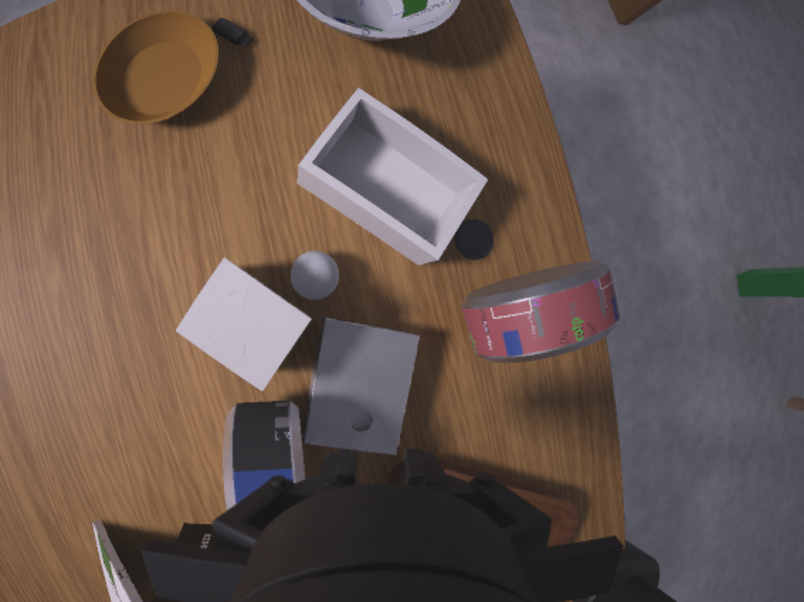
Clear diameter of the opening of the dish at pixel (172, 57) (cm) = 7
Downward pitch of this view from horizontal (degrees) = 76
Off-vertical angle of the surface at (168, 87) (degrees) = 90
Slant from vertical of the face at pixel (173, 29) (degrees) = 35
